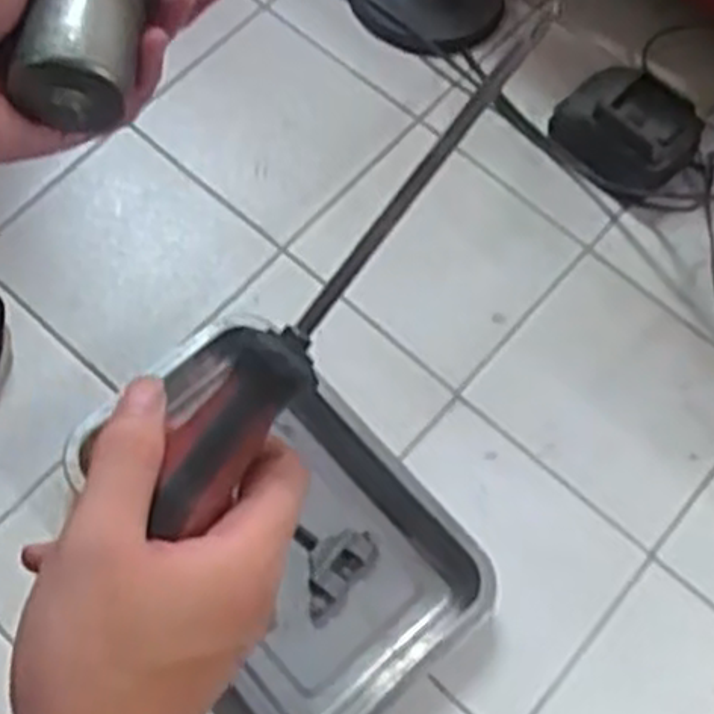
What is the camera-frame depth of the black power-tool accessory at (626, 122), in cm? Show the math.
Edge pixels: (577, 86), (682, 169)
Physical size parallel to the image plane: about 12.9 cm
Size in pixels = sqrt((682 - 577)^2 + (169 - 86)^2) = 134 px
Focal length: about 1070 px
Distance = focal length * physical size / size in pixels = 1070 * 12.9 / 134 = 103.0 cm
